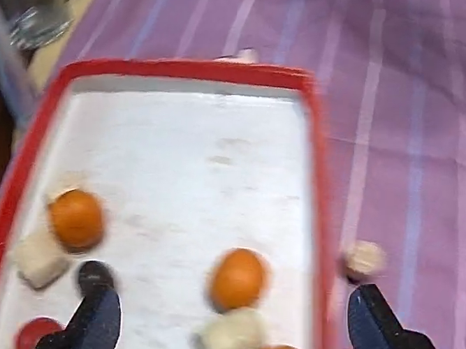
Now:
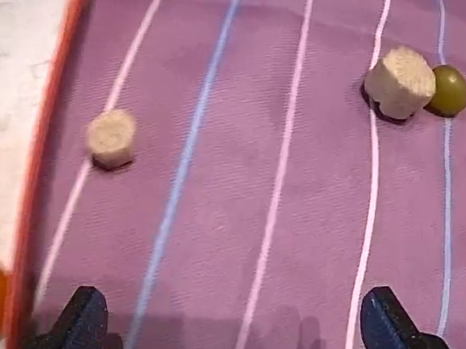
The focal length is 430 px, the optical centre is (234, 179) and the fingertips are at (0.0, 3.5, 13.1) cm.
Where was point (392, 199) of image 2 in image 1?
out of view
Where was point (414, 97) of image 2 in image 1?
out of view
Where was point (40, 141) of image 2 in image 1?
[317, 265]
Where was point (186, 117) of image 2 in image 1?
[400, 246]
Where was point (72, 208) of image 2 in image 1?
[344, 315]
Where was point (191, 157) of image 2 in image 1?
[413, 275]
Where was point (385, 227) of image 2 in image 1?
out of view
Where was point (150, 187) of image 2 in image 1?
[387, 296]
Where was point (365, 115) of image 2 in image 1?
out of view
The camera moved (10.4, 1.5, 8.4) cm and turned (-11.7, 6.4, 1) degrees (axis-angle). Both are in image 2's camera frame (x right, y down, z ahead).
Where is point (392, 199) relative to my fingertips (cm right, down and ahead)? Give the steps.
Match in image 1: out of view, so can't triangulate
Depth: about 19.4 cm
Right of the camera: about 7.5 cm
Down from the camera: about 1.0 cm
Offset = (right, down, depth) - fingertips = (7.5, 1.0, 19.4) - (0.0, 3.5, 13.1) = (7.5, -2.5, 6.3) cm
Would closing now pinch that exact spot? no
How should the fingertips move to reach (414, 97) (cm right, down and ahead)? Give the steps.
Match in image 1: out of view, so can't triangulate
Depth: about 19.1 cm
Right of the camera: about 8.6 cm
Down from the camera: about -3.9 cm
Offset = (right, down, depth) - fingertips = (8.6, -3.9, 19.1) - (0.0, 3.5, 13.1) = (8.6, -7.4, 6.0) cm
Would closing now pinch that exact spot? no
